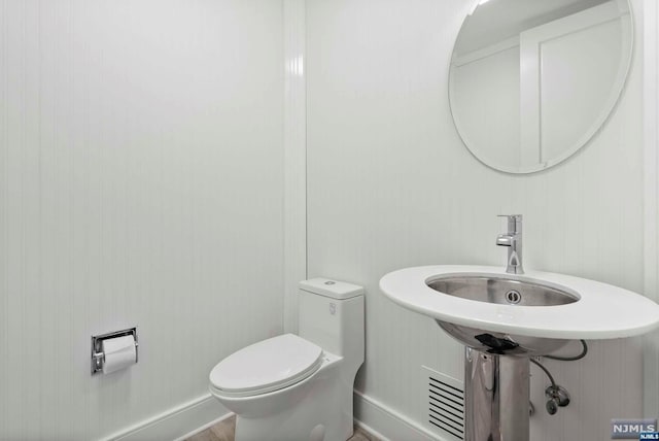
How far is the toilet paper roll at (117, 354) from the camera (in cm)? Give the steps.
Edge pixels: (119, 336), (119, 370)
Actual size ~ 13.2 cm
Size in pixels = 370 - 336 = 34 px
Focal length ~ 310 px
Distance from the camera = focal length * actual size / size in pixels = 310 * 13.2 / 34 = 120.4 cm
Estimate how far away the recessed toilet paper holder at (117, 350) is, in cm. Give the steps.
Edge pixels: (113, 331), (113, 372)
Actual size ~ 16.1 cm
Size in pixels = 372 - 331 = 41 px
Distance from the camera = focal length * actual size / size in pixels = 310 * 16.1 / 41 = 121.7 cm
